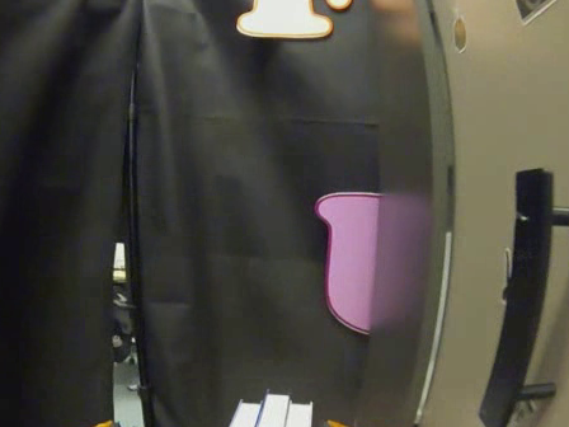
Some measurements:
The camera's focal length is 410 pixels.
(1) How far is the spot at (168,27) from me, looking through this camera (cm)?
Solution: 75.1 centimetres.
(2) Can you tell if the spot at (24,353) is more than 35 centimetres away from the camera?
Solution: Yes.
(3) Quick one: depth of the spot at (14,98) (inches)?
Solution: 17.5 inches.
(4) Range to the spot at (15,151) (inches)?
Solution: 18.1 inches.
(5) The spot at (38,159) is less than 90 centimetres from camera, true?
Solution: Yes.
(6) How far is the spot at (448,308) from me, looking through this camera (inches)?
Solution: 15.1 inches.
